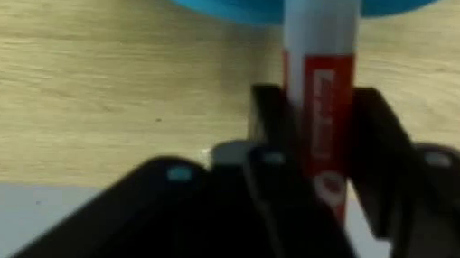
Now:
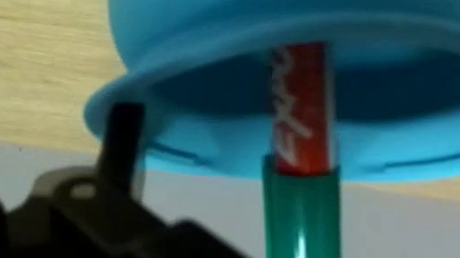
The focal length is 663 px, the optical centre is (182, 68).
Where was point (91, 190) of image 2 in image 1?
on the gripper
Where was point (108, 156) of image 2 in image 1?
on the gripper
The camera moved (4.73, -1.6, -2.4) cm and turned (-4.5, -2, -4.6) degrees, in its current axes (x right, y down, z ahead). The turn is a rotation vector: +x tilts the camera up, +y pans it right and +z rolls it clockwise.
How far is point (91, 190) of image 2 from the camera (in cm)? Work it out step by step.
Same point in image 1: it moves with the camera, so can't triangulate
Depth by eye ≈ 11.5 cm
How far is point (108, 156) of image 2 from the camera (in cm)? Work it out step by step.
Same point in image 1: it moves with the camera, so can't triangulate
Depth by eye ≈ 13.0 cm
